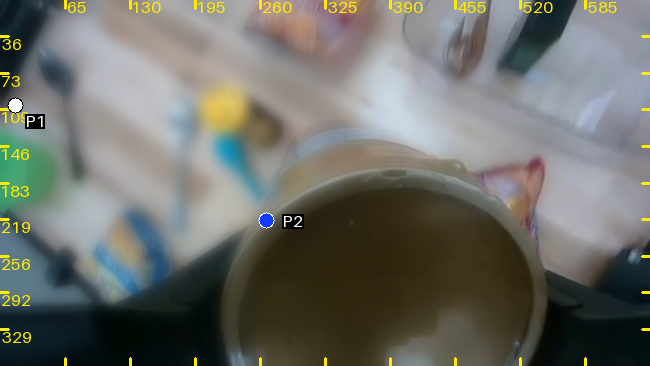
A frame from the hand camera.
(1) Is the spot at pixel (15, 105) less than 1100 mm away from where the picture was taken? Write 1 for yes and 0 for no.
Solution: 1
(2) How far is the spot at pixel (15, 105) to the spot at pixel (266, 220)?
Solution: roughly 701 mm
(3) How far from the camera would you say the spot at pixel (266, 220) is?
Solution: roughly 62 mm
